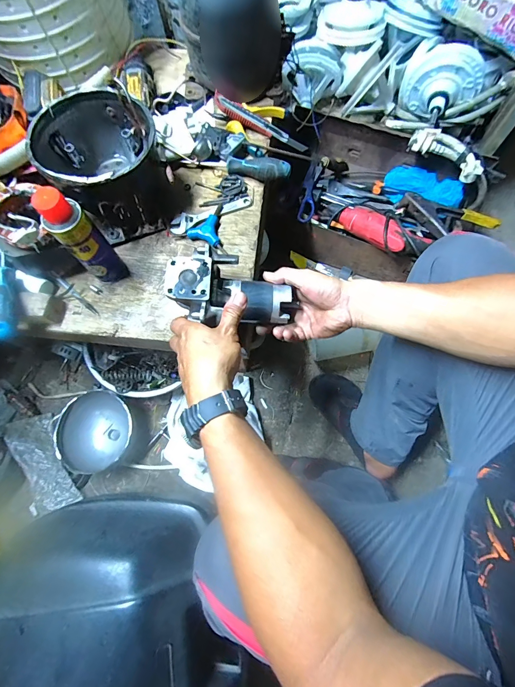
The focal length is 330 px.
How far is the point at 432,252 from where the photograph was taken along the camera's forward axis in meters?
0.460

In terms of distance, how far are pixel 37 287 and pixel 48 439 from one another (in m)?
0.421

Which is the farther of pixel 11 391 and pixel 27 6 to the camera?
pixel 11 391

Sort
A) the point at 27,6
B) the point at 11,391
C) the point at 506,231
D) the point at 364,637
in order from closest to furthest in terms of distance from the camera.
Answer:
the point at 364,637 < the point at 27,6 < the point at 11,391 < the point at 506,231

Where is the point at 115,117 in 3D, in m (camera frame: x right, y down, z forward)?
(-0.234, -0.373, 0.537)

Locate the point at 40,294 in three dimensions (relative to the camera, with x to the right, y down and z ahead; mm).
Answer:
(-331, -74, 495)

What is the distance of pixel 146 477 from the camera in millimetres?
744

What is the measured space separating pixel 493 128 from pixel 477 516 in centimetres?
82.8

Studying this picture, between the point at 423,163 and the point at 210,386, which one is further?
the point at 423,163

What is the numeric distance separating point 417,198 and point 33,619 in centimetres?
98.9

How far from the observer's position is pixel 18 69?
59.8 cm

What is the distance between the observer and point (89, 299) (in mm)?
528

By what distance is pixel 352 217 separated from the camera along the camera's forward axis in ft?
2.471

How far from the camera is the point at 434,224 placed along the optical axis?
0.717m

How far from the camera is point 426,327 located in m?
0.393

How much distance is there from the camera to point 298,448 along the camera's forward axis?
75.0 cm

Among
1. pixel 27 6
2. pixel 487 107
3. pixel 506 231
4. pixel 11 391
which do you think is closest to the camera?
pixel 27 6

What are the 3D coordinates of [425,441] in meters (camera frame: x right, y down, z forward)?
(0.388, 0.227, 0.749)

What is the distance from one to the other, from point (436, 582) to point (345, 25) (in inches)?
39.31

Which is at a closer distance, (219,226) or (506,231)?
(219,226)

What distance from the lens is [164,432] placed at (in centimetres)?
77.0

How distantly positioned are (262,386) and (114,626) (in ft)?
1.650

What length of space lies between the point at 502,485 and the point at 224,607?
11.09 inches
